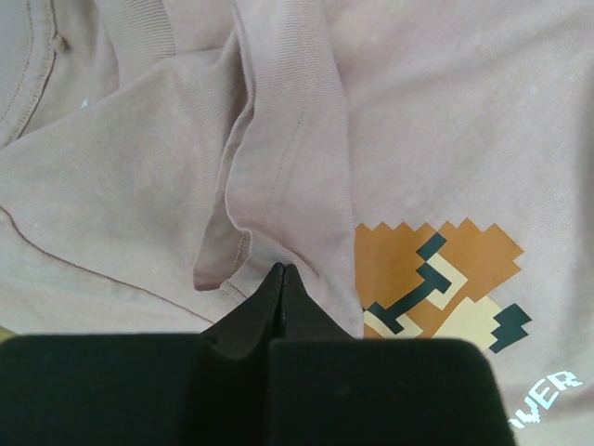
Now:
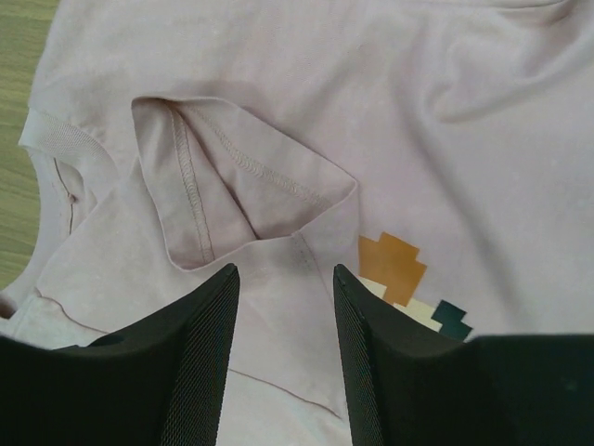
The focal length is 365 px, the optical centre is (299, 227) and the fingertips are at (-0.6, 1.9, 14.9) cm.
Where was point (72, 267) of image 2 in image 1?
[55, 167]
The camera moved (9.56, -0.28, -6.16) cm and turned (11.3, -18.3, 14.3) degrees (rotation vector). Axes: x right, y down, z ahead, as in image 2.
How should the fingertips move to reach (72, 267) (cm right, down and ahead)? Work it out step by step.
Same point in image 1: (55, 167)
Lens distortion: small
With the camera's turn undone = (55, 167) rotated by (-11.3, 18.3, -14.3) degrees = (199, 283)
Shift in x = 199 - 72 = 127 px
Pixels from centre = 199 - 299 = -100 px
Depth = (focal length · move right - pixels from centre · move ahead) / shift = (365 · 9.56 - (-100) · (-6.16)) / 127 = (3489.4 - 616) / 127 = 2873.4 / 127 = 22.6 cm
Right of the camera = (x - centre x) · depth / focal length = (72 - 299) · 22.6 / 365 = -14.1 cm
Down from the camera = (y - centre y) · depth / focal length = (267 - 227) · 22.6 / 365 = 2.5 cm
From the fingertips = (right, down, depth) - fingertips = (-14.1, 2.5, 22.6) - (-0.6, 1.9, 14.9) = (-13.5, 0.6, 7.7) cm
Is that point where the fingertips would close? no
